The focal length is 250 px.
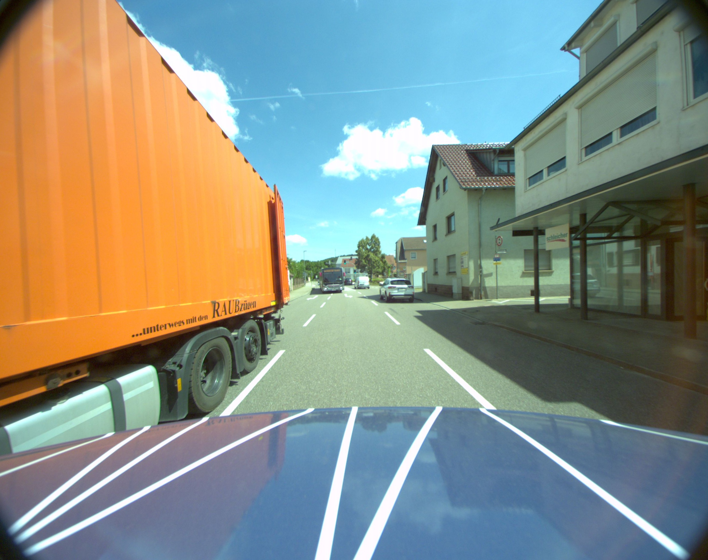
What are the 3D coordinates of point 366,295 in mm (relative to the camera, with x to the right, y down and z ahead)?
(1167, 1280, 24989)

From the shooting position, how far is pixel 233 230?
4.01m

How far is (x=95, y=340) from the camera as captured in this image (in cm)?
175

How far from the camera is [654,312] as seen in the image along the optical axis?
24.0 ft

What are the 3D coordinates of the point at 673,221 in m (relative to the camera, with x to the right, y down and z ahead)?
(7.87, -1.50, 6.14)

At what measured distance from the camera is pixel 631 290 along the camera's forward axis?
7.86m

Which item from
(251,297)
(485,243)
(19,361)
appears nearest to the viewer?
(19,361)

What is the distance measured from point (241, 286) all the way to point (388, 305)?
12206 mm

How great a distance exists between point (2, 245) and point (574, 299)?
536 inches

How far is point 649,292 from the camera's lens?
24.2 feet

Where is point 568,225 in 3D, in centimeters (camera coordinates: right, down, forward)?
(731, -194, 853)

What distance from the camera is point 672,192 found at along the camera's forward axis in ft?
16.8

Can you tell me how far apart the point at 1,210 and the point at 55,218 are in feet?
0.74

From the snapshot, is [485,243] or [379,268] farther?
[379,268]

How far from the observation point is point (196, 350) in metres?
2.91

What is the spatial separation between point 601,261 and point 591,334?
380 cm

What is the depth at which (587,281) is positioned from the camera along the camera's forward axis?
7593mm

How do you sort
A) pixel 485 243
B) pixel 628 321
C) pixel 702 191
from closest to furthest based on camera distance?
pixel 702 191 → pixel 628 321 → pixel 485 243

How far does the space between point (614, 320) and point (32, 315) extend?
1236cm

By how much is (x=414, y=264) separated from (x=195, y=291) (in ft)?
155

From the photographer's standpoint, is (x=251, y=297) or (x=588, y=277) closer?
(x=251, y=297)

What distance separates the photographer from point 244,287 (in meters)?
4.31

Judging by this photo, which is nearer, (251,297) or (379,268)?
(251,297)
